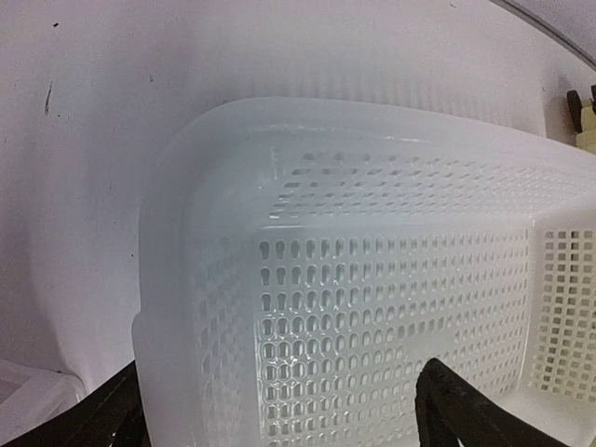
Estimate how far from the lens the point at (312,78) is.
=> 21.2 cm
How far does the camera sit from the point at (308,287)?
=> 20.1 cm
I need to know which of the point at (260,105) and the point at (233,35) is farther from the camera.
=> the point at (233,35)
